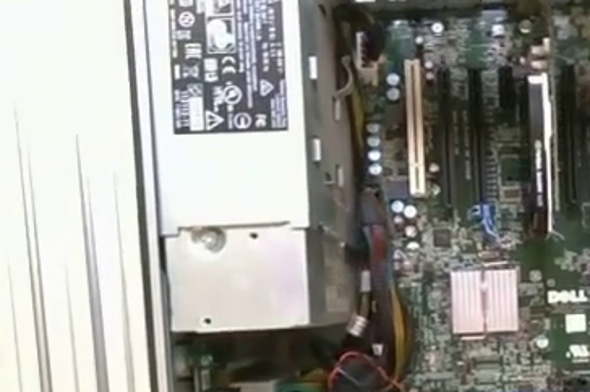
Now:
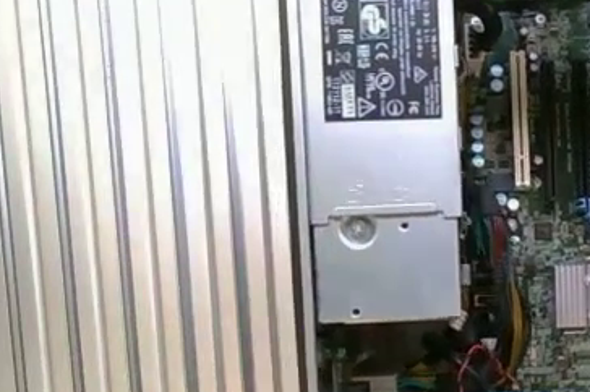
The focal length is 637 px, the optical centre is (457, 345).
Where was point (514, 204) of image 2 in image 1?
[411, 212]
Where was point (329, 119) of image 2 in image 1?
[178, 131]
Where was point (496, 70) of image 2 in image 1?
[393, 79]
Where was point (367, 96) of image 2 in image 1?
[214, 109]
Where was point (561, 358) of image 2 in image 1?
[460, 364]
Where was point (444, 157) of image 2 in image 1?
[293, 169]
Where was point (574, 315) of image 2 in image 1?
[471, 320]
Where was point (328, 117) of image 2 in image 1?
[176, 130]
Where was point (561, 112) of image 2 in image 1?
[459, 120]
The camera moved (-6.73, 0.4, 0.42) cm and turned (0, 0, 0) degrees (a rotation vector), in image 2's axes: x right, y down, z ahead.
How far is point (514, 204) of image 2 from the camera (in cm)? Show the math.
Same point in image 1: (411, 212)
Lens distortion: small
Without the rotation = (411, 212) rotated by (0, 0, 0) degrees = (411, 212)
Shift in x = 411 - 514 = -103 px
Pixels from centre = 411 - 457 = -46 px
Depth = (focal length * move right - pixels from centre * move ahead) / shift = (637 * (-6.73) - (-46) * 0.42) / (-103) = (-4287.01 - (-19.32)) / (-103) = -4267.69 / (-103) = 41.4 cm
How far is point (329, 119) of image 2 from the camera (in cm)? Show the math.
Same point in image 1: (178, 131)
Lens distortion: small
Without the rotation = (178, 131) rotated by (0, 0, 0) degrees = (178, 131)
Shift in x = 178 - 329 = -151 px
Pixels from centre = 178 - 457 = -279 px
Depth = (focal length * move right - pixels from centre * move ahead) / shift = (637 * (-6.73) - (-279) * 0.42) / (-151) = (-4287.01 - (-117.18)) / (-151) = -4169.83 / (-151) = 27.6 cm
